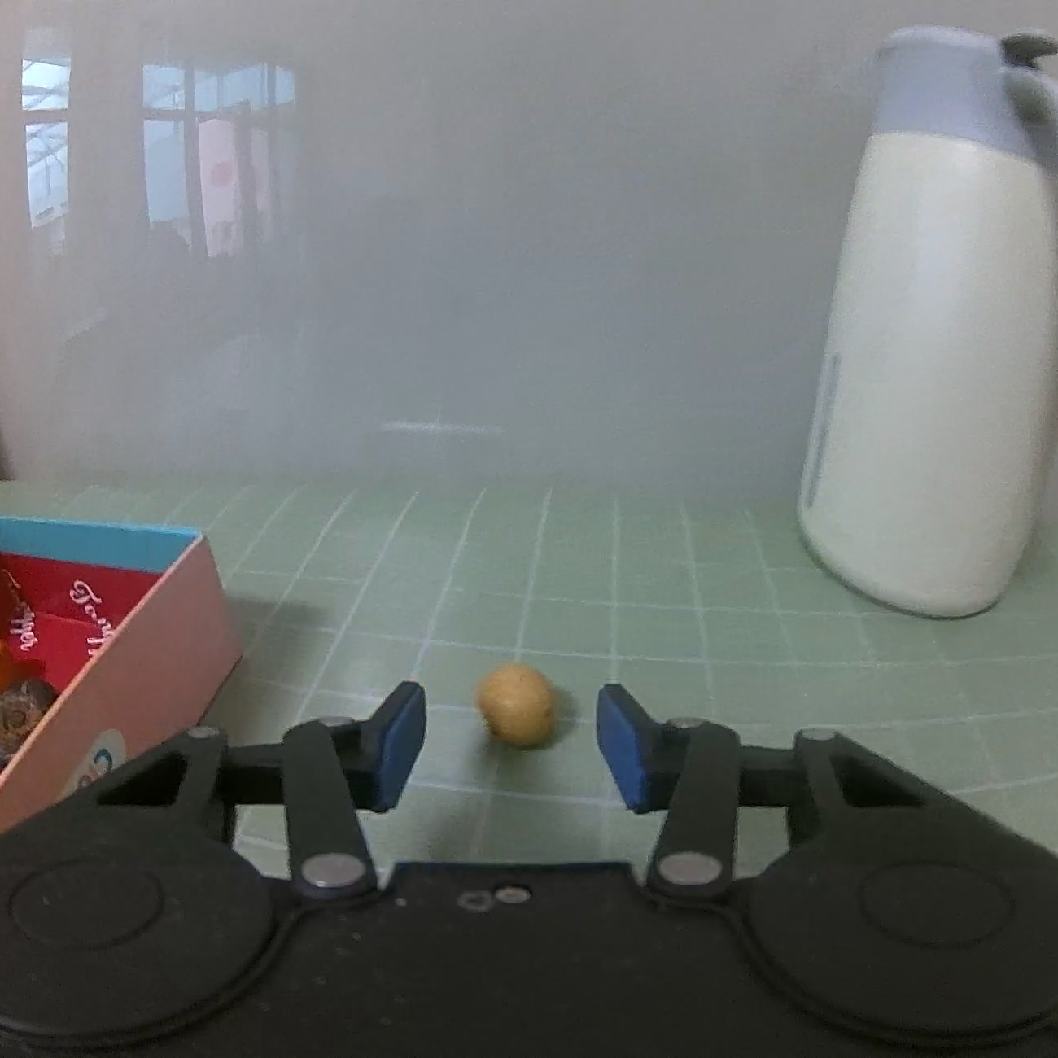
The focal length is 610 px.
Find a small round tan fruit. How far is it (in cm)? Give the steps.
Pixel: (517, 702)
Edge pixels: (476, 686), (559, 724)
Apparent size = √((559 - 476)² + (724 - 686)²) = 91 px
Actual size ≈ 2.9 cm
Depth = focal length · actual size / apparent size = 610 · 2.9 / 91 = 19.4 cm
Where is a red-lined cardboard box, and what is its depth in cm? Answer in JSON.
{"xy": [146, 619], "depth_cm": 16.4}
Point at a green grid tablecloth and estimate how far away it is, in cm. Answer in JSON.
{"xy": [692, 636], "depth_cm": 23.4}
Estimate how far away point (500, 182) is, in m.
0.29
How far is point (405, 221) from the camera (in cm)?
30.8
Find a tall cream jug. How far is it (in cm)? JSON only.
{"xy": [944, 343], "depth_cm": 18.0}
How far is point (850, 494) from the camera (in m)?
0.24
